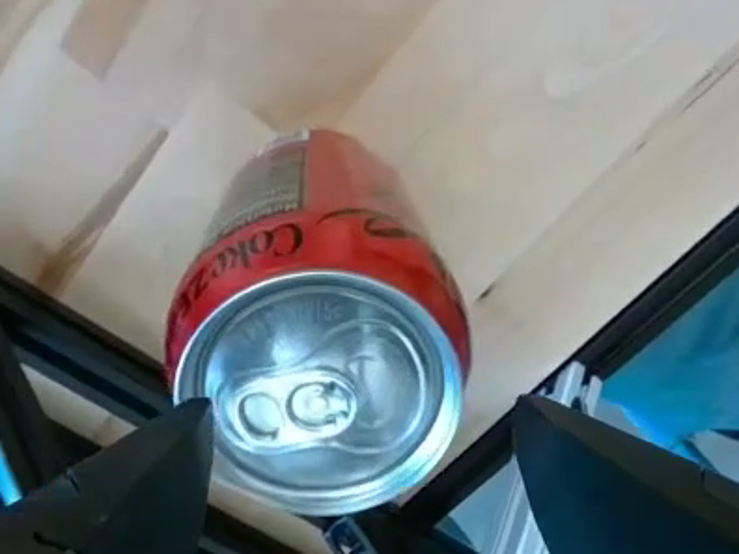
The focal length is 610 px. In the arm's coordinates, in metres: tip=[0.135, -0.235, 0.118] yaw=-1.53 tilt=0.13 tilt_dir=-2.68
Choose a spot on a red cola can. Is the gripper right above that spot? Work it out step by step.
Red cola can: at (320, 383)
Going straight down, the gripper lands at: (368, 420)
Error right in the picture ≈ -0.009 m
Error up in the picture ≈ 0.007 m
Picture right, in the arm's axes = (cos(yaw), sin(yaw)) = (cos(-1.53), sin(-1.53)) = (0.041, -0.999)
Picture up, in the arm's axes = (-sin(yaw), cos(yaw)) = (0.999, 0.041)
Move = error right × picture right + error up × picture up = -0.009 × (0.041, -0.999) + 0.007 × (0.999, 0.041) = (0.007, 0.009) m
New position = tip + move = (0.135, -0.235) + (0.007, 0.009) = (0.142, -0.226) m
Distance to move = √(0.007² + 0.009²) = 0.011 m
Lined up (within 0.02 m)? 0.011 < 0.02, so yes
